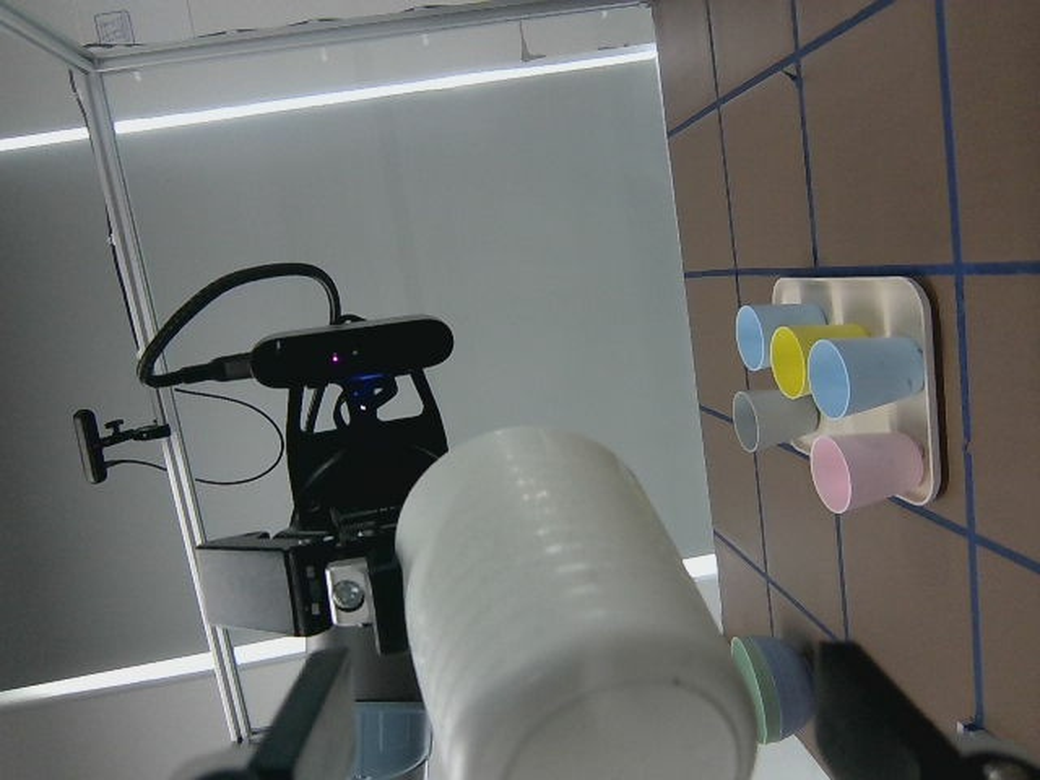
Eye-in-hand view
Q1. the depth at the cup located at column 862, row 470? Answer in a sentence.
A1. The camera is 70.7 cm from the cup located at column 862, row 470.

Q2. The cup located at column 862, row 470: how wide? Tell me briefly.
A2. Around 6.6 cm across.

